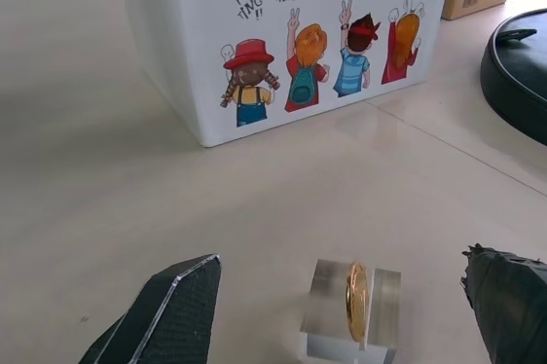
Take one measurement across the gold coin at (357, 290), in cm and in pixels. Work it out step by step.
True size ≈ 2.8 cm
Edges: (357, 262), (357, 341)
Size in pixels = 341 − 262 = 79 px
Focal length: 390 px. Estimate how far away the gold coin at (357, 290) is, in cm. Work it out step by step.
Distance from the camera = focal length × true size / size in pixels = 390 × 2.8 / 79 = 13.8 cm
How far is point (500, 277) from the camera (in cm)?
8.4
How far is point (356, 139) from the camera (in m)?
0.244
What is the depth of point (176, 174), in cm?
21.5
